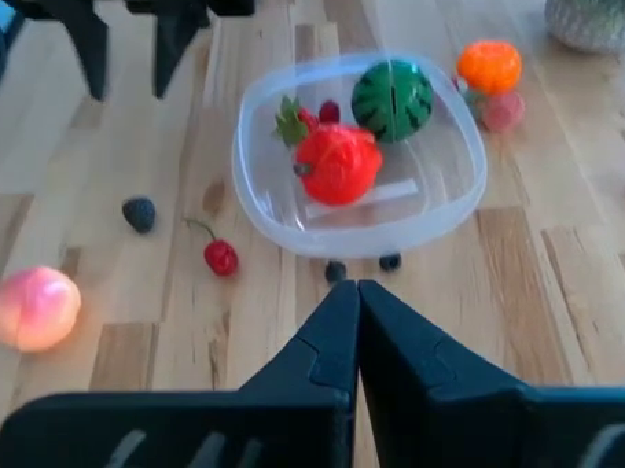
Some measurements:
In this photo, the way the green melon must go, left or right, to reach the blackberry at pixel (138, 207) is left.
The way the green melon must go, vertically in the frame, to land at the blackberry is down.
